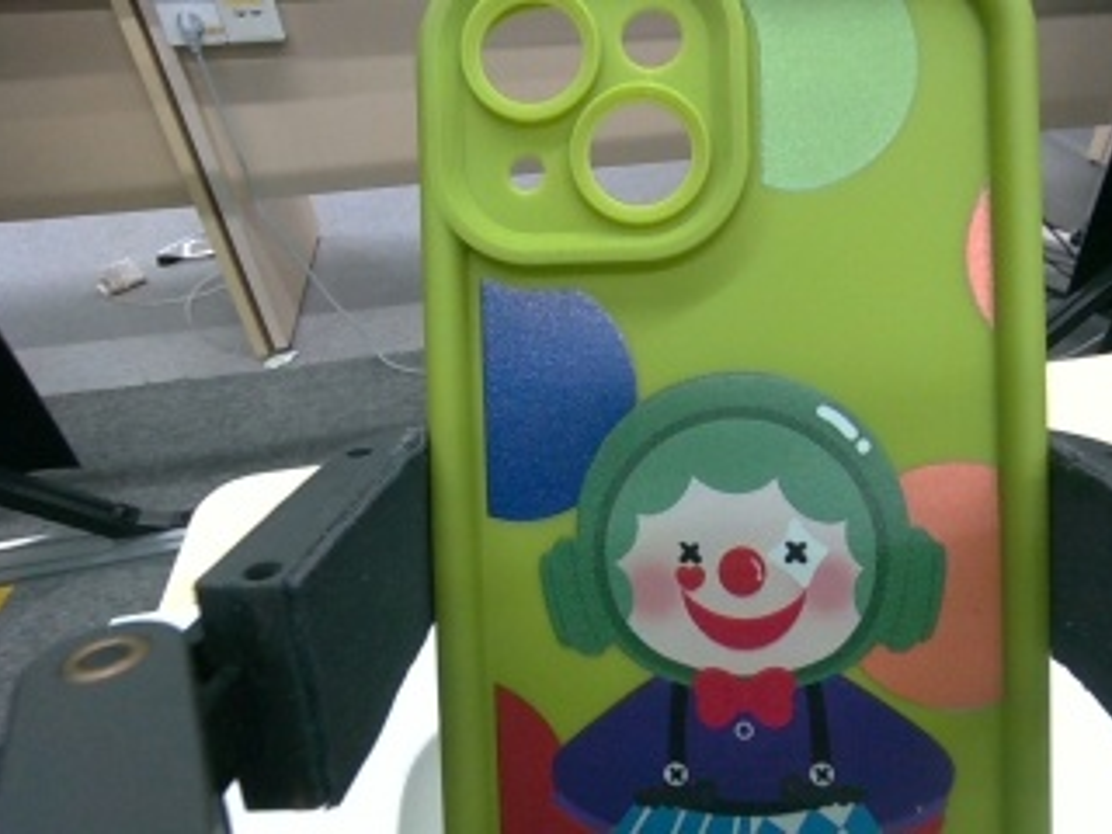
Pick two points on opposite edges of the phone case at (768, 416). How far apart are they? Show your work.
Actual size ≈ 7.1 cm
Opposite edges: (432, 421), (1040, 412)
Size in pixels = √((1040 − 432)² + (421 − 412)²) = 608 px
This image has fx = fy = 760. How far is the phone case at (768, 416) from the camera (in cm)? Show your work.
Depth = focal length × actual size / size in pixels = 760 × 7.1 / 608 = 8.9 cm
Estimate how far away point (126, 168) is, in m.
1.264
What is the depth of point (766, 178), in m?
0.089
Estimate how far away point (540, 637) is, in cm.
9.0
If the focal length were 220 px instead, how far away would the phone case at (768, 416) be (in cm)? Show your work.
Depth = focal length × actual size / size in pixels = 220 × 7.1 / 608 = 2.6 cm
